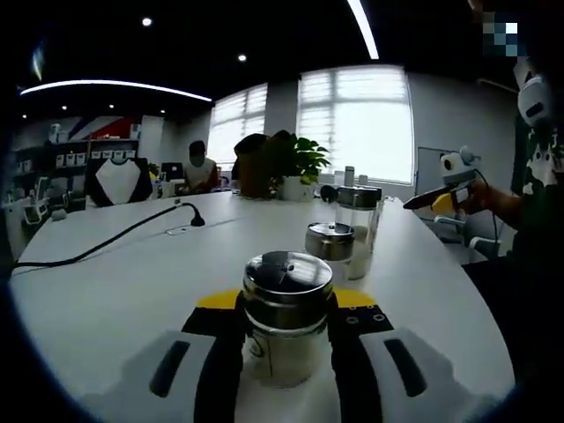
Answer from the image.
Looking at this photo, is the spot at x=404, y=172 or the short bottle seen at x=330, y=249 farther from where the picture was taken? The spot at x=404, y=172.
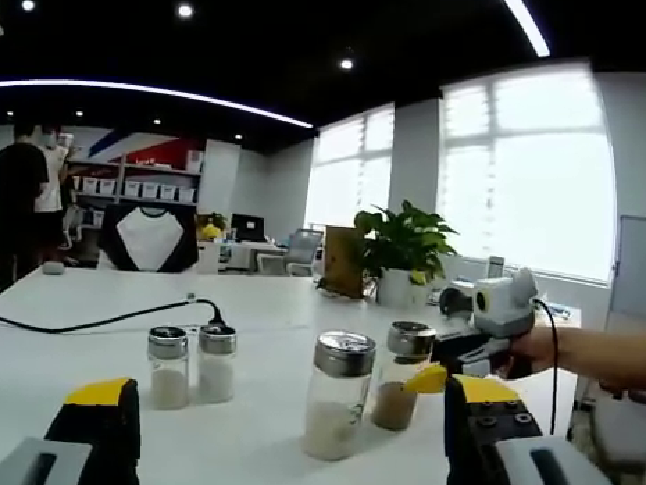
Looking at this photo, is the potted plant seen at x=403, y=257 or the spot at x=136, y=217 farther from where the picture was taken? The spot at x=136, y=217.
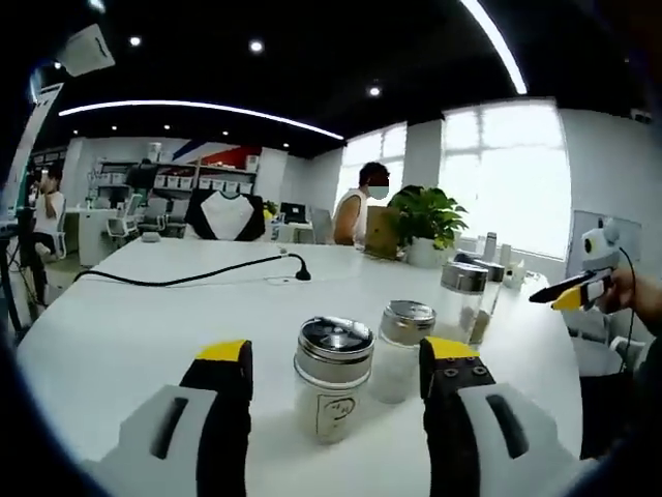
Looking at this photo, is the spot at x=380, y=255 or the small seasoning bottle seen at x=329, y=385 farther from where the picture was taken? The spot at x=380, y=255.
